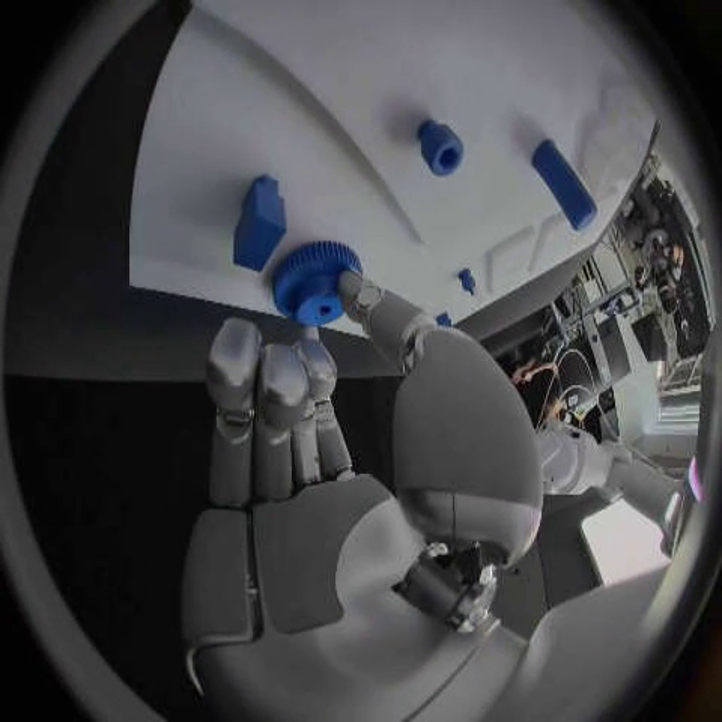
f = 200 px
Report the depth value at point (205, 325). I need it in m.
Point (205, 325) has a depth from the camera of 0.138 meters.
Tell me if point (214, 226) is beyond 0.2 meters from the camera. (yes/no)
No
point (185, 363) or point (298, 226) nearer to camera
Checking point (185, 363) against point (298, 226), the one with less depth is point (298, 226).
the depth at point (300, 169) in m?
The depth at point (300, 169) is 0.068 meters.
Work out how far point (245, 197) is from the camera's viewpoint. I need it in m.
Measured from the camera, point (245, 197) is 0.068 meters away.
